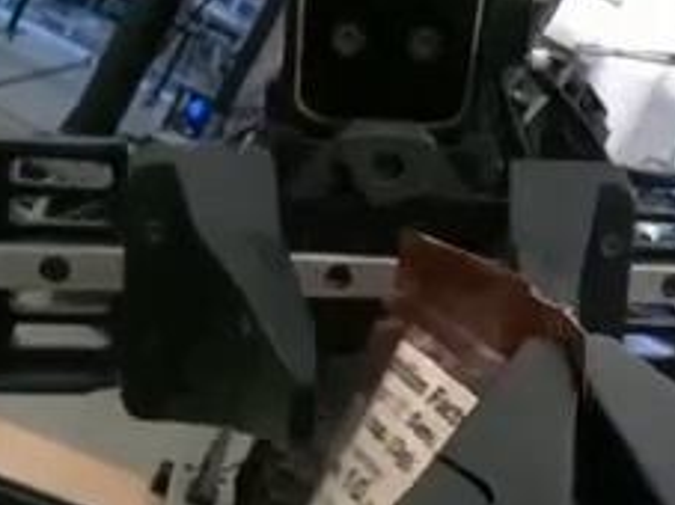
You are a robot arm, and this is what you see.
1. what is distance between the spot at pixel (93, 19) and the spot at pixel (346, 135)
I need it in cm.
522.6 cm or so.
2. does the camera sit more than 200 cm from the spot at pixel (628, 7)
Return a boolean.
True
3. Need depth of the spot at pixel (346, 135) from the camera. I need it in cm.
The spot at pixel (346, 135) sits about 23.6 cm away.
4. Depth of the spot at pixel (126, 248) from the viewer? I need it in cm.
Estimated at 20.2 cm.
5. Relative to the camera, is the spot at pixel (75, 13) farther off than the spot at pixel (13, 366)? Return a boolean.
True
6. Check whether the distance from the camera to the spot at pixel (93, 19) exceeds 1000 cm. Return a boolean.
False
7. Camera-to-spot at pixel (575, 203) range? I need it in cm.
I'd say 20.1 cm.
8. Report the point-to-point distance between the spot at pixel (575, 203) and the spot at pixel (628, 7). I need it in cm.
Estimated: 502.6 cm.
